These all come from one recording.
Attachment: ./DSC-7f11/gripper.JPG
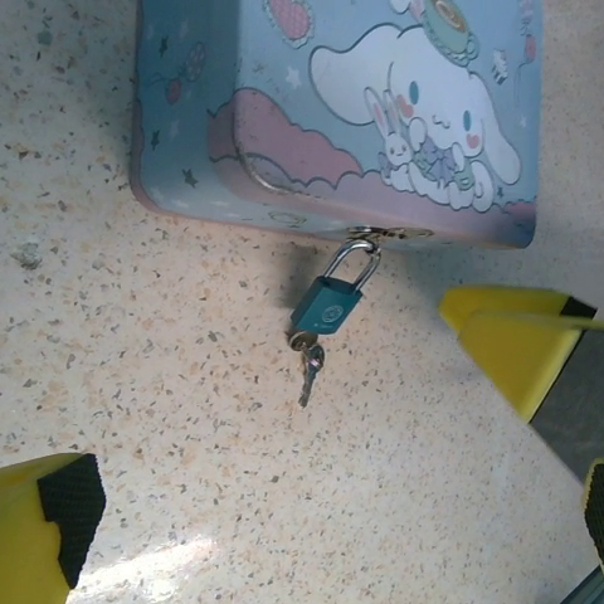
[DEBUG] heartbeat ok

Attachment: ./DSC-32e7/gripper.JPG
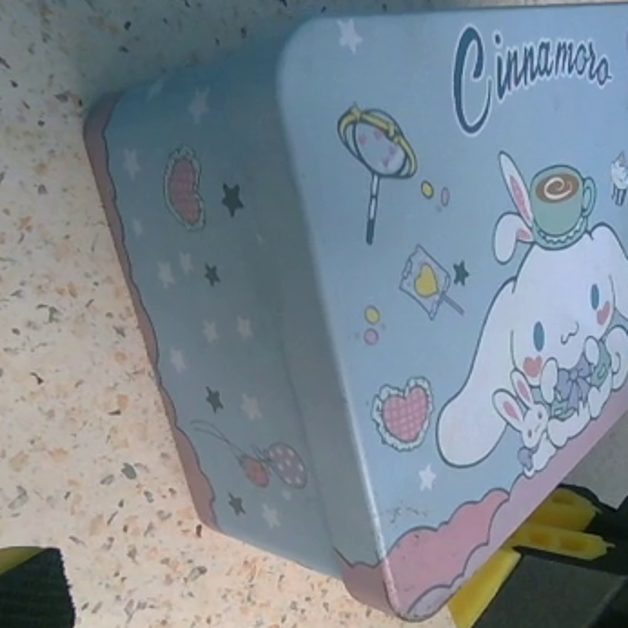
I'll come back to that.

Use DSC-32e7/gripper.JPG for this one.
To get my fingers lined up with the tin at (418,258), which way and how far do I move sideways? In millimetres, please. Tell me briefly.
Should be 1 mm right.
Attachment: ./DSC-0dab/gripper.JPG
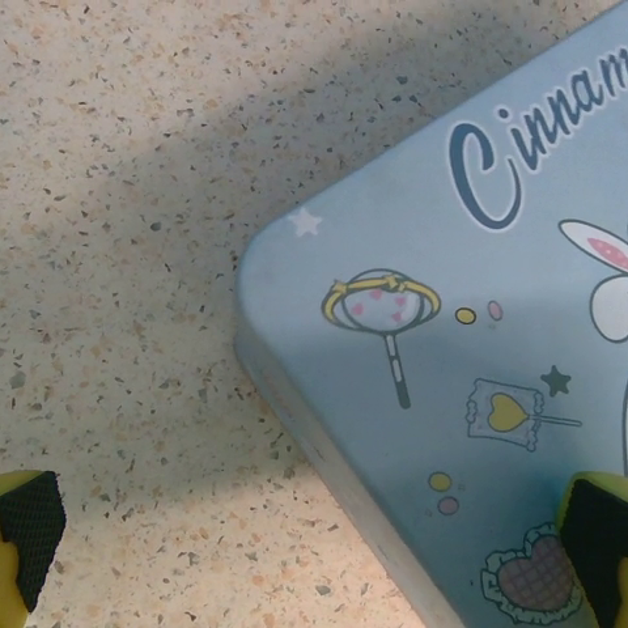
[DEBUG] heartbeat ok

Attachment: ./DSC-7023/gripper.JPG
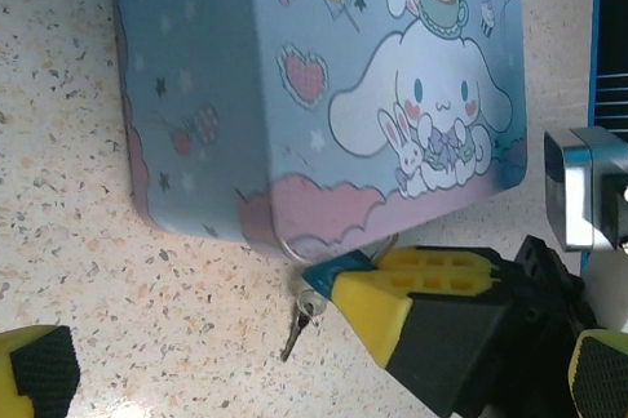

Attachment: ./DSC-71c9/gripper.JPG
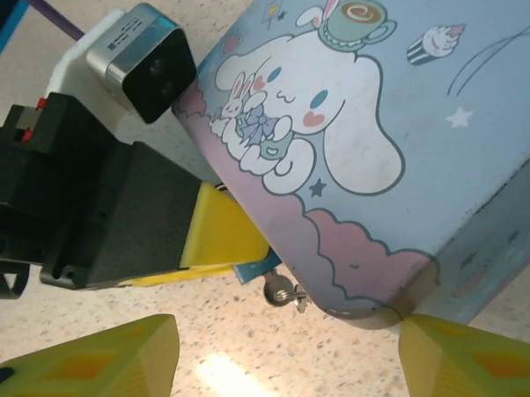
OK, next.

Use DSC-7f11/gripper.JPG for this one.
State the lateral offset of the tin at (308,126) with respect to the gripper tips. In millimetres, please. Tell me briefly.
9 mm left to line up with the tin at (308,126).
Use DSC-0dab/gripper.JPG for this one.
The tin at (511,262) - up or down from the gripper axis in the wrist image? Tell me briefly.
In the picture, up.
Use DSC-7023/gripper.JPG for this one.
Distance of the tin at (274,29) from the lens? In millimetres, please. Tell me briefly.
Roughly 128 mm from the viewpoint.
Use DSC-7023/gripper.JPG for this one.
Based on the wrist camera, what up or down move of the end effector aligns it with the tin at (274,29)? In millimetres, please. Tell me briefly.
About 47 mm up.
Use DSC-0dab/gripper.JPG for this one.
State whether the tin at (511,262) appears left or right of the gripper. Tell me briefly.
Right, judging by the image.
